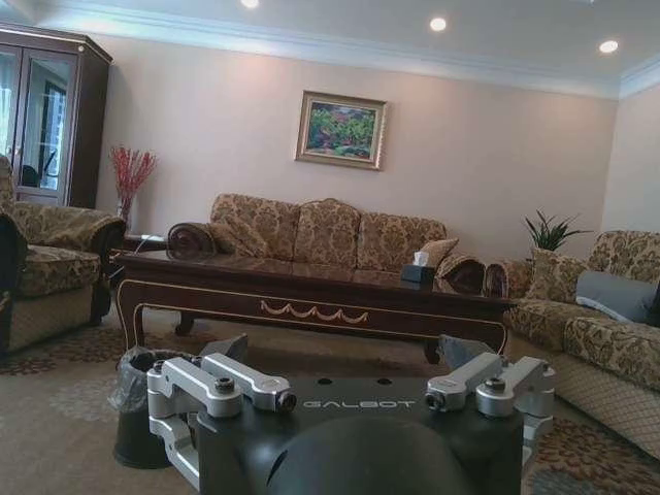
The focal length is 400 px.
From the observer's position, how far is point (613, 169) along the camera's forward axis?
12.410 ft

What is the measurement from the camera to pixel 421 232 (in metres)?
3.48

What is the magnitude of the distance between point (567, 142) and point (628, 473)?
3290 millimetres

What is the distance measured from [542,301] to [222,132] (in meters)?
2.98

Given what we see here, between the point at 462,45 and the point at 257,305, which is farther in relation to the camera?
the point at 462,45

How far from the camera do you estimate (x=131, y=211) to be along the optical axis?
371.3 cm

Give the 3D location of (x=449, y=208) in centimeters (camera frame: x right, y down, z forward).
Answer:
(116.5, -39.1, 380.0)

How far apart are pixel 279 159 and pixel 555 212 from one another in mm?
2658

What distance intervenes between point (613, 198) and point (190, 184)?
3.94 meters

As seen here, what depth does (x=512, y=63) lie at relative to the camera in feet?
12.38

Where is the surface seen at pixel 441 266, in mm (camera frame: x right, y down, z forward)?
(855, 119, 2961)

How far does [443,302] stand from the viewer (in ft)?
5.63

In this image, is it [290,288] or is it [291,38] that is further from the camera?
[291,38]

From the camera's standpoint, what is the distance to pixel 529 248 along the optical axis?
381.3 cm

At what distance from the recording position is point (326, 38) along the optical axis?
3.71 m

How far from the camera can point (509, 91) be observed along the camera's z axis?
12.473 ft

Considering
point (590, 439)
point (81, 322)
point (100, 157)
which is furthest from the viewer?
point (100, 157)

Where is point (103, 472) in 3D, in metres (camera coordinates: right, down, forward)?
(-0.583, 0.586, 1.051)

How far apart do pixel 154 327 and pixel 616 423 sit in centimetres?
240.1

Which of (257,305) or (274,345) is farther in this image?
(274,345)

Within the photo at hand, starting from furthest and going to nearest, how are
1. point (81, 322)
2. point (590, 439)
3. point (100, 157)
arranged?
point (100, 157) → point (81, 322) → point (590, 439)

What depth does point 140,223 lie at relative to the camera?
3.74 meters

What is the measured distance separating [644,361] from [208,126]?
11.672ft
